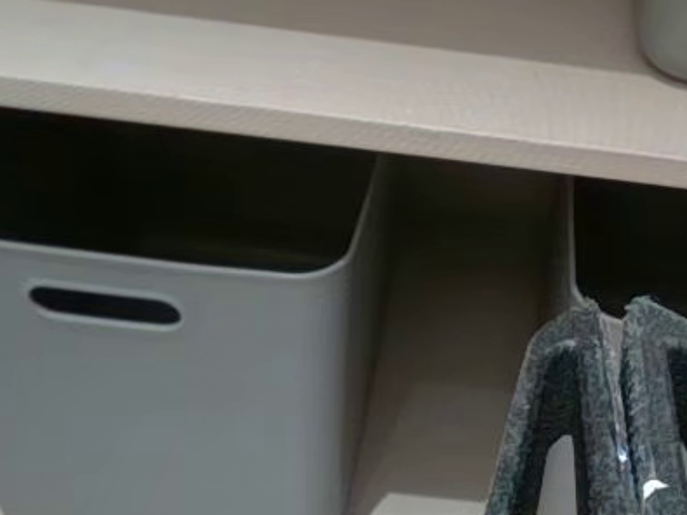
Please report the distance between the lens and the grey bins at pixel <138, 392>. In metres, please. 0.668 meters
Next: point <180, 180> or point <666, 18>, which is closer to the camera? Point <666, 18>
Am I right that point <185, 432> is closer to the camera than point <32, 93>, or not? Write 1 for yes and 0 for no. 0
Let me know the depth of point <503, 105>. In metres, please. 0.521 meters
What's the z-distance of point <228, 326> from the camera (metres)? 0.620 meters
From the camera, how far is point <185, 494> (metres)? 0.739 meters
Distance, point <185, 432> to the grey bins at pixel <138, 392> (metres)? 0.041 meters
